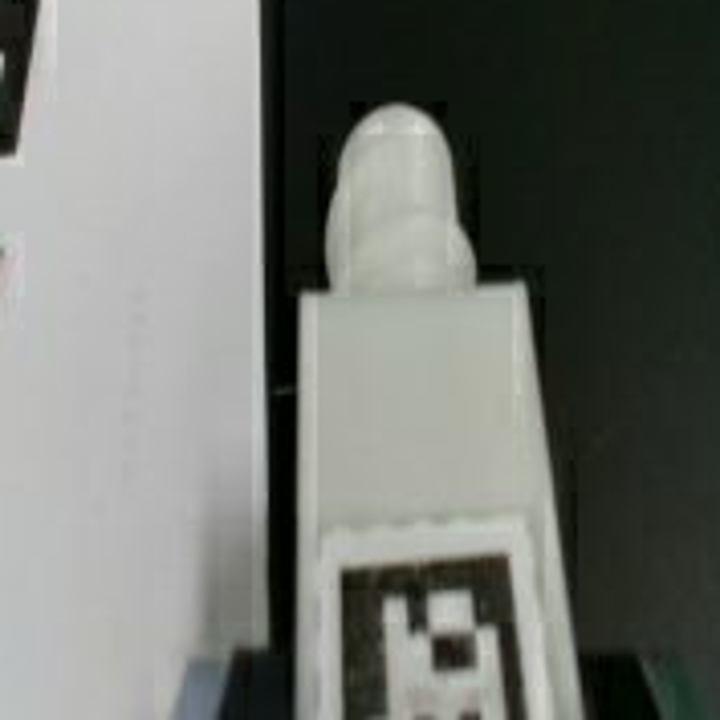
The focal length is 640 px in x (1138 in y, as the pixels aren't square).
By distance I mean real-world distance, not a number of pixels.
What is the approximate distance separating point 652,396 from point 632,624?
0.087 feet

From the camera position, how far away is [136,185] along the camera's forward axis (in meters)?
0.134

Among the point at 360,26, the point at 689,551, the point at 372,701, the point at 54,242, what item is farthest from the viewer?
the point at 360,26

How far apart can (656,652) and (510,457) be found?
4.8 centimetres

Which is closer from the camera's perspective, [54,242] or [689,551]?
[689,551]

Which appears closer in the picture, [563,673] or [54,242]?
[563,673]

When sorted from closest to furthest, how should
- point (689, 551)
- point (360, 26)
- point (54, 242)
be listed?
point (689, 551) < point (54, 242) < point (360, 26)

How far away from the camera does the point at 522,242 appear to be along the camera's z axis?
5.04 inches

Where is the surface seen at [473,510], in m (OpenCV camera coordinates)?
(0.012, 0.009, 0.067)

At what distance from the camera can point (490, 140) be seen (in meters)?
0.137

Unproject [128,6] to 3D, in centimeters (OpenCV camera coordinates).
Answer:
(-5.4, -4.6, 15.2)

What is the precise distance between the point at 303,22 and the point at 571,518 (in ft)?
0.289

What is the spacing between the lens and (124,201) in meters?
0.132

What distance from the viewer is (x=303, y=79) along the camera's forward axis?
0.473ft

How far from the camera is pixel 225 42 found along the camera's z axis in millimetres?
148

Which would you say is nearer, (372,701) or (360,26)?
(372,701)

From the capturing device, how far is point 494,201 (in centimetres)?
13.2

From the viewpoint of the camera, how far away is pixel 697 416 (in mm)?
114

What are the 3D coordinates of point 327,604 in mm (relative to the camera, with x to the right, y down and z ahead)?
(-3, 14, 65)

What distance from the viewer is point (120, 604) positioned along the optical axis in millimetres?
104

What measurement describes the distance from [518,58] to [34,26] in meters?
0.110

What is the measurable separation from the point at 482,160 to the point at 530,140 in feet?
0.038
